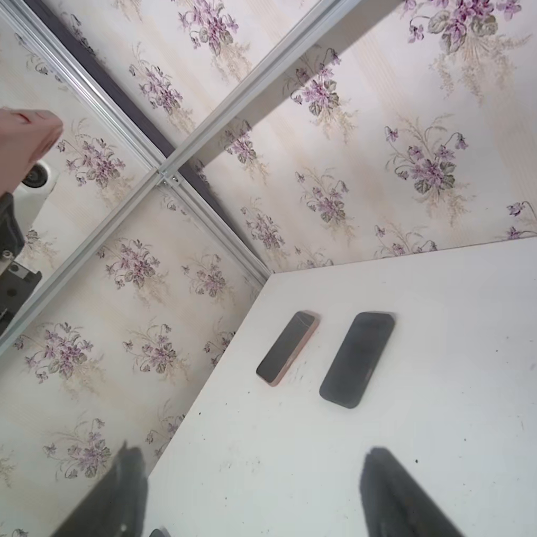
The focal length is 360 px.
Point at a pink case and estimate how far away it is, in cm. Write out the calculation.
Position in the image: (288, 348)
Endpoints: (264, 380), (311, 312)
Span in the image = √((311 − 264)² + (380 − 312)²) = 83 px
Real span ≈ 15.2 cm
Distance from the camera = focal length × real span / span in the image = 360 × 15.2 / 83 = 65.9 cm
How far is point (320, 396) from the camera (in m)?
0.559
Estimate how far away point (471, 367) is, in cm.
42.2
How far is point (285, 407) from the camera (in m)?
0.599
